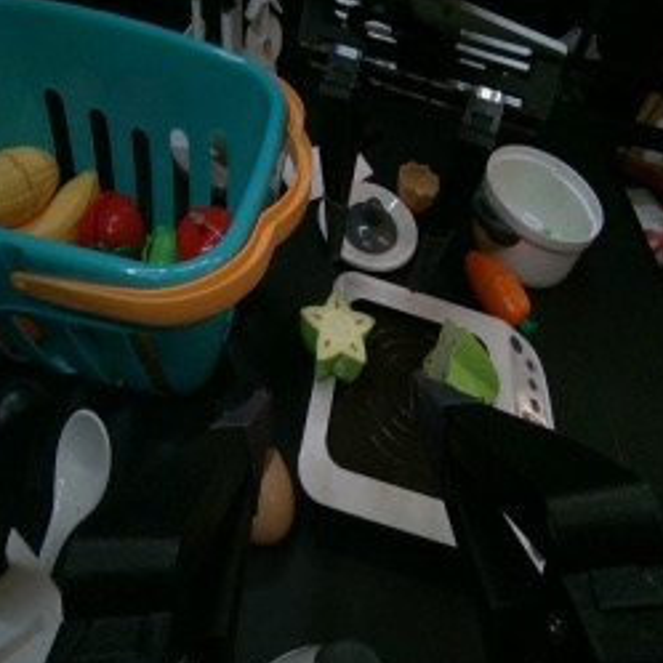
### When you look at this photo, can you tell me which of the two, the carrot seen at (499, 286) or the white bowl seen at (544, 211), is positioned farther away from the camera that took it?
The white bowl

### dist the carrot seen at (499, 286) to the white bowl seen at (544, 211)?
~6.0 inches

### Work out how far the spot at (339, 624) is from the camera's viewpoint.
~9.8 inches

### Between the spot at (384, 371) and the spot at (376, 251), which is nearer the lens?
The spot at (384, 371)

### How far away from the viewer does the spot at (43, 137) sit?
~13.7 inches

### Say the depth of the spot at (493, 278).
~15.6 inches

